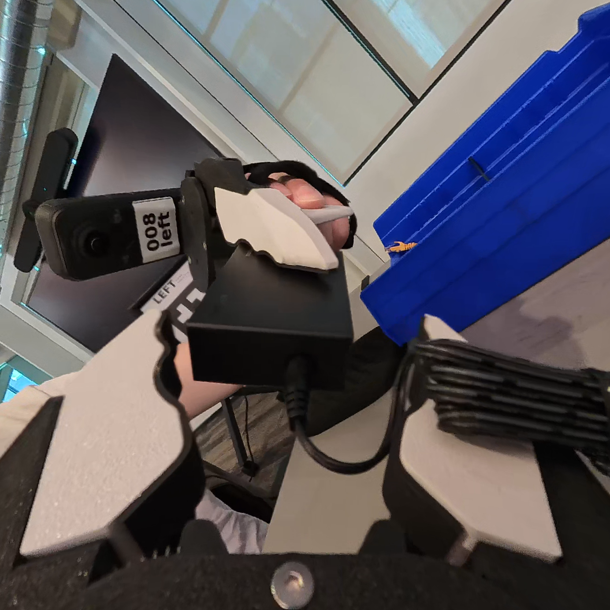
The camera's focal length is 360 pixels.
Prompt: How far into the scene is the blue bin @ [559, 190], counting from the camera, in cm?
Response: 27.2 cm

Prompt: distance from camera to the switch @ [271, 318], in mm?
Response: 114 mm

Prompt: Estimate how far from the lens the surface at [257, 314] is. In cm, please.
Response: 11.6 cm

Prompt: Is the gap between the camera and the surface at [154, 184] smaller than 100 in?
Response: yes

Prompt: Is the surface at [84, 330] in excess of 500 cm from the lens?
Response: no

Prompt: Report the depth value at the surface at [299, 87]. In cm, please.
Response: 267.2 cm

